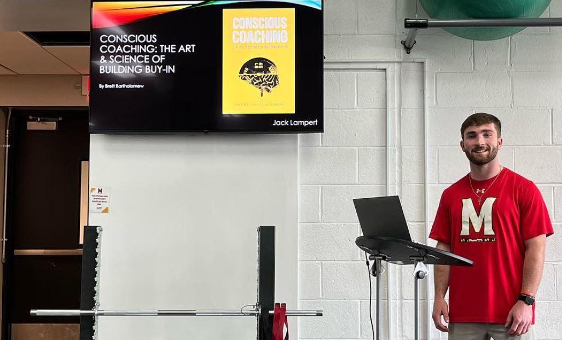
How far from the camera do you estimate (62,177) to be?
6.32 meters

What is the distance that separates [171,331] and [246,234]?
644 mm

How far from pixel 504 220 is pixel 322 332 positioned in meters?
1.20

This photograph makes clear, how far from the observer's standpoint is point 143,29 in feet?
11.3

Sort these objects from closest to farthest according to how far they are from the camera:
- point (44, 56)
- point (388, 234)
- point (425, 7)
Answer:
1. point (388, 234)
2. point (425, 7)
3. point (44, 56)

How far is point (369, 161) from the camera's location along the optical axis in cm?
345

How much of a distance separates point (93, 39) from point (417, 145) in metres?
1.82

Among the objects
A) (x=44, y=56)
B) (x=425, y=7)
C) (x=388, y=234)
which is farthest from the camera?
(x=44, y=56)

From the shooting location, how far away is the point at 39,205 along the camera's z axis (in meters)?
6.32

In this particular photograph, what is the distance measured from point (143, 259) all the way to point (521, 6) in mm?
2296

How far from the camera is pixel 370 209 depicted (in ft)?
8.39

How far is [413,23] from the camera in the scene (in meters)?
2.96

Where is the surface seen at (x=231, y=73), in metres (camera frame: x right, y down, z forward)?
(-0.26, -0.51, 3.42)

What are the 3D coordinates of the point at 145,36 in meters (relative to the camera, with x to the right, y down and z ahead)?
(-0.72, -0.71, 3.46)

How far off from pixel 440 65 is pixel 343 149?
69 cm

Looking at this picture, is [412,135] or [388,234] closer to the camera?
[388,234]

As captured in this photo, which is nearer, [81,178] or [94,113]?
[94,113]

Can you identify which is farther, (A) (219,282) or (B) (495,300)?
(A) (219,282)

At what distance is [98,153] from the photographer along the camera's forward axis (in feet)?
11.6

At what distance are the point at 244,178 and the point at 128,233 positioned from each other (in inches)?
26.9

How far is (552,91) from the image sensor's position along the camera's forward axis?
3408 mm

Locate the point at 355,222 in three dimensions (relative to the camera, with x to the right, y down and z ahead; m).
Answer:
(0.40, 0.28, 3.44)

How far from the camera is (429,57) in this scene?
3454mm
